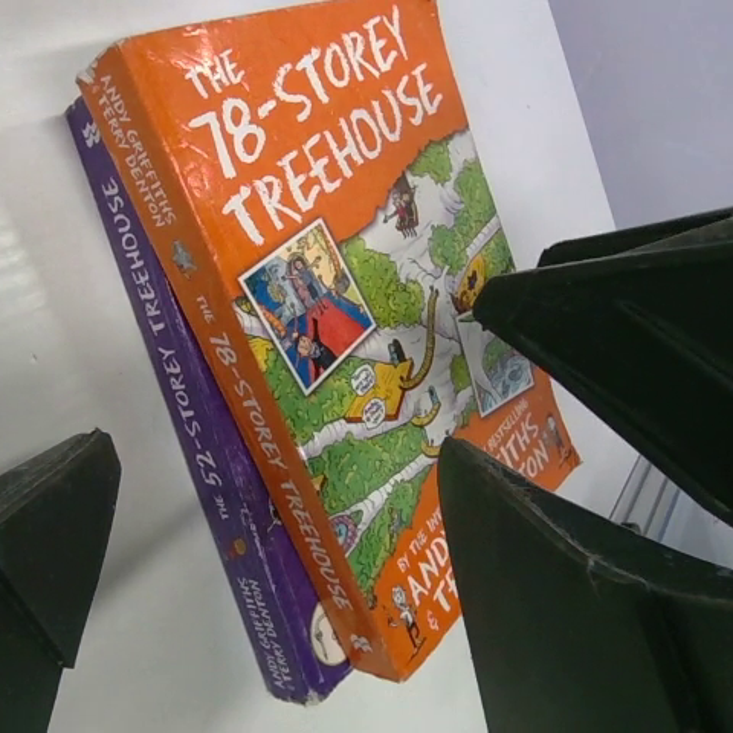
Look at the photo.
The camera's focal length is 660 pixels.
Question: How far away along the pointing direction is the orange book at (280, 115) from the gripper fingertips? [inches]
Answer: 3.7 in

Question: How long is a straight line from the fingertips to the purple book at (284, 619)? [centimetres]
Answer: 7.5 cm

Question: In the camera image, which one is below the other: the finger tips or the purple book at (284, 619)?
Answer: the purple book at (284, 619)

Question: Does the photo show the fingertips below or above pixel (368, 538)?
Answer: above

